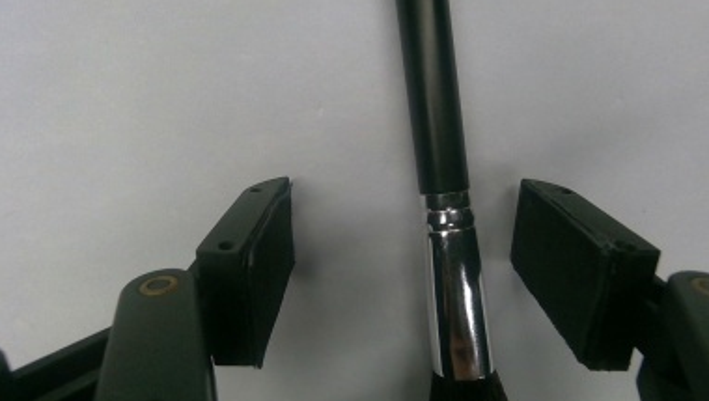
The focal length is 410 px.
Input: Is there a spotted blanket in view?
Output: no
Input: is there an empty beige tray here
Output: no
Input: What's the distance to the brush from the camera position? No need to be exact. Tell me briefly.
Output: From where the picture was taken, the brush is about 3 in away.
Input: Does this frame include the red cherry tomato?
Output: no
